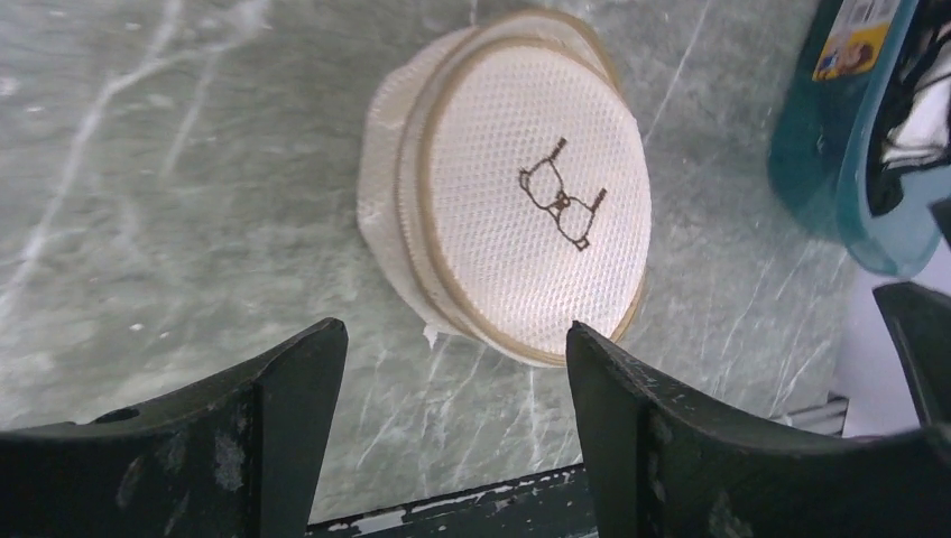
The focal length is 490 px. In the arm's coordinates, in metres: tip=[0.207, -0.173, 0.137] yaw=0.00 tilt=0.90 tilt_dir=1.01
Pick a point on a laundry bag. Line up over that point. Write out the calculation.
Laundry bag: at (504, 187)
Spot straight below the gripper: (328, 272)
Error right in the image ≈ 0.064 m
Error up in the image ≈ 0.044 m
Image right, in the arm's axes = (cos(yaw), sin(yaw)) = (cos(0.00), sin(0.00)) = (1.000, 0.000)
Image up, in the arm's axes = (-sin(yaw), cos(yaw)) = (0.000, 1.000)
Move = error right * image right + error up * image up = 0.064 * (1.000, 0.000) + 0.044 * (0.000, 1.000) = (0.064, 0.044) m
New position = tip + move = (0.207, -0.173) + (0.064, 0.044) = (0.271, -0.129) m
Length of the move = sqrt(0.064^2 + 0.044^2) = 0.078 m
Lined up already (within 0.02 m)? 0.078 >= 0.02, so no
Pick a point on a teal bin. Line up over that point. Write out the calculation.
Teal bin: at (837, 210)
Spot straight below the gripper: (328, 272)
Error right in the image ≈ 0.389 m
Error up in the image ≈ 0.032 m
Image right, in the arm's axes = (cos(yaw), sin(yaw)) = (cos(0.00), sin(0.00)) = (1.000, 0.000)
Image up, in the arm's axes = (-sin(yaw), cos(yaw)) = (0.000, 1.000)
Move = error right * image right + error up * image up = 0.389 * (1.000, 0.000) + 0.032 * (0.000, 1.000) = (0.389, 0.032) m
New position = tip + move = (0.207, -0.173) + (0.389, 0.032) = (0.596, -0.141) m
Length of the move = sqrt(0.389^2 + 0.032^2) = 0.390 m
Lined up already (within 0.02 m)? 0.390 >= 0.02, so no
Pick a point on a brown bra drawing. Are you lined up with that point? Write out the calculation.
Brown bra drawing: at (572, 213)
Spot straight below the gripper: (328, 272)
Error right in the image ≈ 0.106 m
Error up in the image ≈ 0.032 m
Image right, in the arm's axes = (cos(yaw), sin(yaw)) = (cos(0.00), sin(0.00)) = (1.000, 0.000)
Image up, in the arm's axes = (-sin(yaw), cos(yaw)) = (0.000, 1.000)
Move = error right * image right + error up * image up = 0.106 * (1.000, 0.000) + 0.032 * (0.000, 1.000) = (0.106, 0.032) m
New position = tip + move = (0.207, -0.173) + (0.106, 0.032) = (0.313, -0.141) m
Length of the move = sqrt(0.106^2 + 0.032^2) = 0.111 m
Lined up (within 0.02 m)? 0.111 >= 0.02, so no
